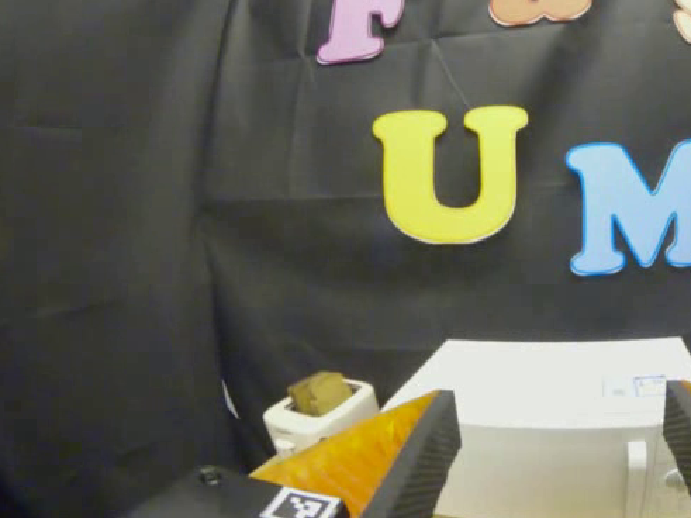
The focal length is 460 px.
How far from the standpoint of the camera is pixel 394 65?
39.05 inches

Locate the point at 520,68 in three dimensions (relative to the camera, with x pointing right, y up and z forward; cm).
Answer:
(36.2, 48.2, 86.0)

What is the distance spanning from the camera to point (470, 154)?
923 mm

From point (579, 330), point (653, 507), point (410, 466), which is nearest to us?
point (410, 466)

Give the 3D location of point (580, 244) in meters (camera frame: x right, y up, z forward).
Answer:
(0.480, 0.027, 0.836)

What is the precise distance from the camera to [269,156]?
1.09 meters

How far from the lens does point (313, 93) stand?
1.06 m

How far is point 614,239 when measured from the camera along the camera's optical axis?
2.650 ft

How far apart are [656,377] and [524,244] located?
1.498 feet

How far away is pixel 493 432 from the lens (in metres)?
0.51

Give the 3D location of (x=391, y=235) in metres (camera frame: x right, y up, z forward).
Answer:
(0.103, 0.058, 0.993)

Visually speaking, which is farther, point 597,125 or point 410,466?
point 597,125

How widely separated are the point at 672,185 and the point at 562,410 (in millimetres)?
616

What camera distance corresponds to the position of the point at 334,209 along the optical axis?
103.3cm

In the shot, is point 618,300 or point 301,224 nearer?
point 618,300

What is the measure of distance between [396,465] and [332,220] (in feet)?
3.08

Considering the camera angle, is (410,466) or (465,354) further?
(465,354)

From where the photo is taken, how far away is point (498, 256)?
910mm

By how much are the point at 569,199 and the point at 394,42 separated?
2.003ft

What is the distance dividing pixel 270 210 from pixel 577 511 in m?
0.92

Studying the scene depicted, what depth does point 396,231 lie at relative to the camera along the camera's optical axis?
98.8 cm

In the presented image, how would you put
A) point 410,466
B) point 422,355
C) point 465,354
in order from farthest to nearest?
point 422,355
point 465,354
point 410,466

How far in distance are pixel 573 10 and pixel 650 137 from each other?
40.3 cm
